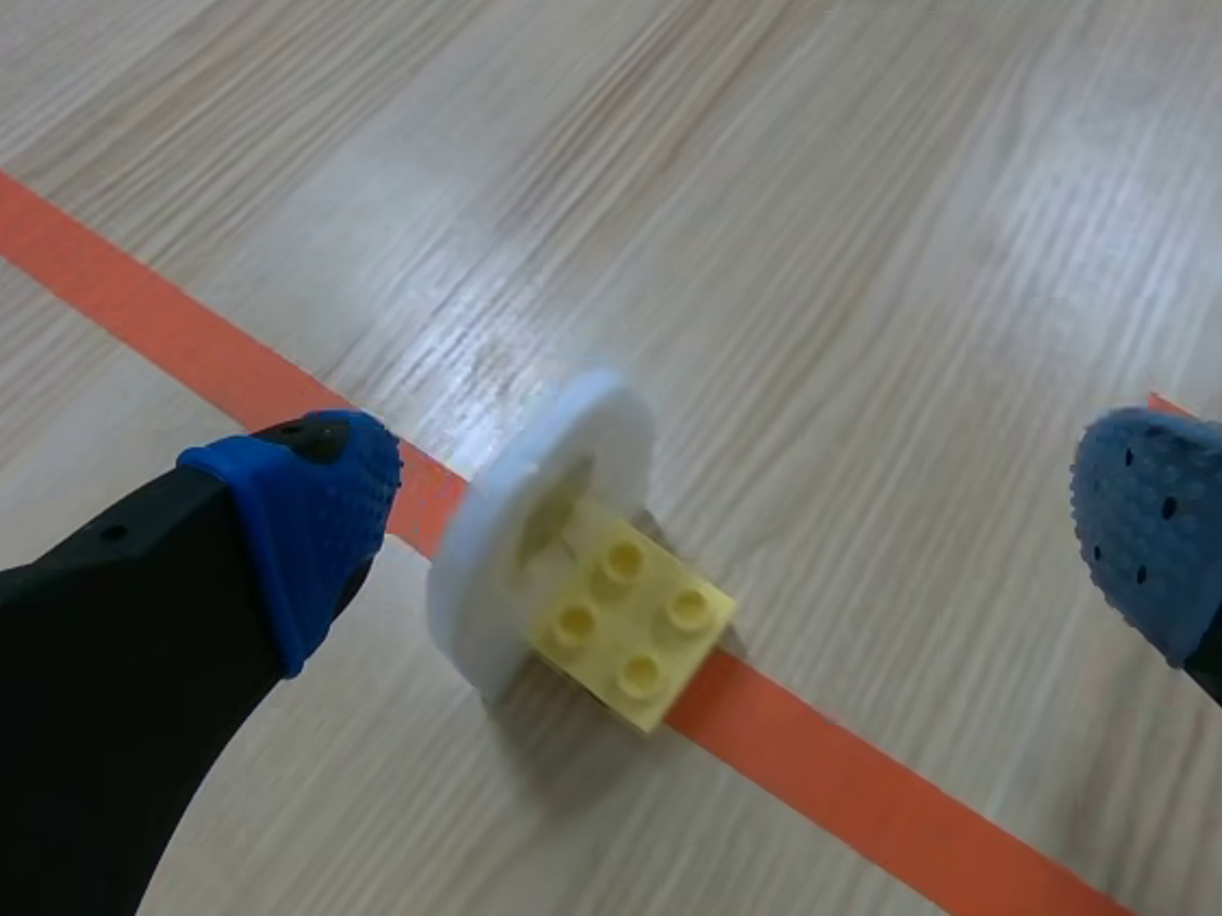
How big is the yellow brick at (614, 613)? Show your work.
True span ≈ 3.4 cm
Edge pixels: (560, 575), (695, 670)
Apparent span = √((695 - 560)² + (670 - 575)²) = 165 px
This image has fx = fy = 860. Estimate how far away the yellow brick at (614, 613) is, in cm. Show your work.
Depth = focal length · true span / apparent span = 860 · 3.4 / 165 = 17.7 cm
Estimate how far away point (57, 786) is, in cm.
6.4
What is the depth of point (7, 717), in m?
0.060
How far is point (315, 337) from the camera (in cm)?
23.3
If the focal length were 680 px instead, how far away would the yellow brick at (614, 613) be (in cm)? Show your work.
Depth = focal length · true span / apparent span = 680 · 3.4 / 165 = 14.0 cm
